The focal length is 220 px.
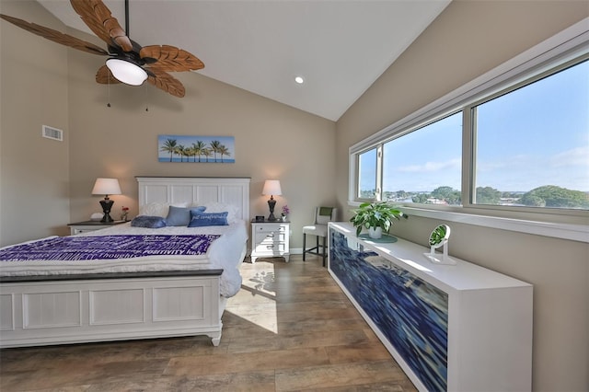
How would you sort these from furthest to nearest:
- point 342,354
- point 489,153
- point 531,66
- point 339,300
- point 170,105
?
point 170,105 > point 339,300 > point 342,354 > point 489,153 > point 531,66

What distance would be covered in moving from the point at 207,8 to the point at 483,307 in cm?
346

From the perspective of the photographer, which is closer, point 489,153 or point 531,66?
point 531,66

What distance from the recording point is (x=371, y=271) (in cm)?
200

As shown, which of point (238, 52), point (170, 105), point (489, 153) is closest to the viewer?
point (489, 153)

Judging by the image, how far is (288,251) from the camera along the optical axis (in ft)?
12.7

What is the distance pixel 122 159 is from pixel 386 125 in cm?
434

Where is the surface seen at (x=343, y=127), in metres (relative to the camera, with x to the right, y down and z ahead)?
(0.86, -1.20, 3.89)

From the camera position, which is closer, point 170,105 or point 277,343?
point 277,343

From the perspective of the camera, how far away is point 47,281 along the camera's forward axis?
5.39 ft

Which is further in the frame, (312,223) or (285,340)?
(312,223)

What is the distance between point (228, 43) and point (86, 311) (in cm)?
318

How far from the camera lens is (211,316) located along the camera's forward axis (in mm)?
1773

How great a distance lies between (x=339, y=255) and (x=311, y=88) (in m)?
2.40

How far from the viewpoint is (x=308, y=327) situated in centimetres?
199

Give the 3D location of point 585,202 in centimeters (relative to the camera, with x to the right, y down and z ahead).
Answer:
(124, 3, 95)

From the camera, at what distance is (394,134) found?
2.39 m

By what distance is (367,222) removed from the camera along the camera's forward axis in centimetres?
211

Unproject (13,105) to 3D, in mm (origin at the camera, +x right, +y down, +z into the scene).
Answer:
(-3758, -1212, 2984)

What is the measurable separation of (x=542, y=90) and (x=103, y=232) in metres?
4.08

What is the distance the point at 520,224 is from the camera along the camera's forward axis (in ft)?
3.66

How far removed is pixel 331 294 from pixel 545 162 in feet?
7.13

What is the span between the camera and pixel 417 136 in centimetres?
219
